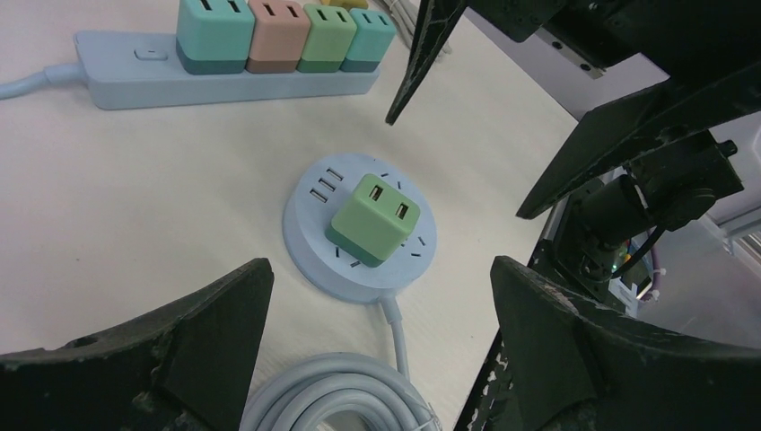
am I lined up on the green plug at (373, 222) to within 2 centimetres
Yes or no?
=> No
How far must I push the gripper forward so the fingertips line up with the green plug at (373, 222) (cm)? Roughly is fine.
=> 5 centimetres
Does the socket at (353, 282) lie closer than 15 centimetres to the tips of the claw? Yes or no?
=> Yes
